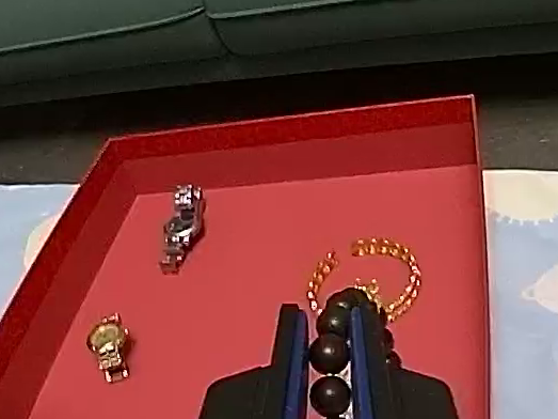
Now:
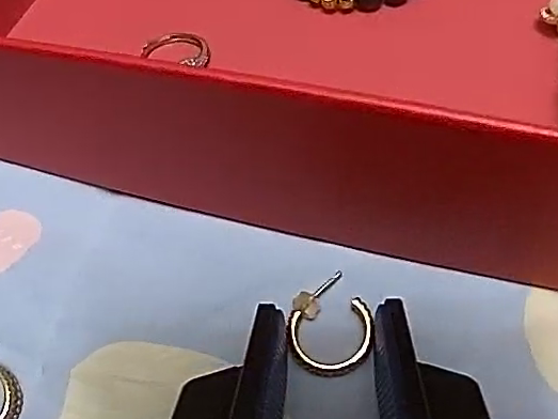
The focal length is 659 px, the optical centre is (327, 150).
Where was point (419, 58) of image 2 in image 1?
out of view
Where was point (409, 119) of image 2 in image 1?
out of view
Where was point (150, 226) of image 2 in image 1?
out of view
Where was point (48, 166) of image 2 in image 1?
out of view
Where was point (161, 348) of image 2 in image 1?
out of view
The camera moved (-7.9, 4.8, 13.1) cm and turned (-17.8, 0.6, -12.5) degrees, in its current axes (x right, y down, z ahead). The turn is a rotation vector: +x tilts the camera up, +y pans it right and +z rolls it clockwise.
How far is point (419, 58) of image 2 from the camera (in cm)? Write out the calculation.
Match in image 1: out of view, so can't triangulate
Estimated depth ~ 17.2 cm
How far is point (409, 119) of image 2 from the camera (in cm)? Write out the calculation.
Match in image 1: out of view, so can't triangulate
Estimated depth ~ 9.7 cm
